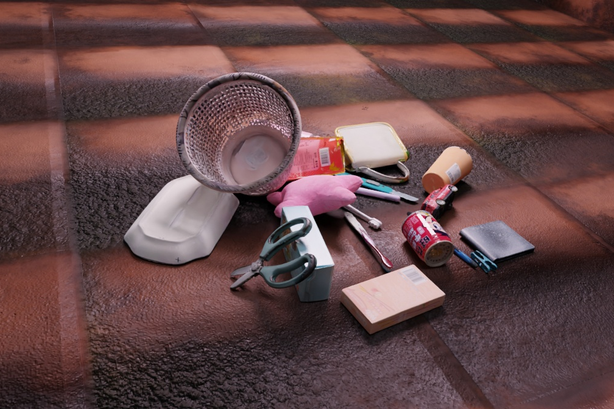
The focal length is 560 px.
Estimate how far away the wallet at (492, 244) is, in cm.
110.1
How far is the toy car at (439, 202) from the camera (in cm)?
116.0
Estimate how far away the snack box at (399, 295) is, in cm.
91.8
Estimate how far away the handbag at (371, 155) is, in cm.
130.0
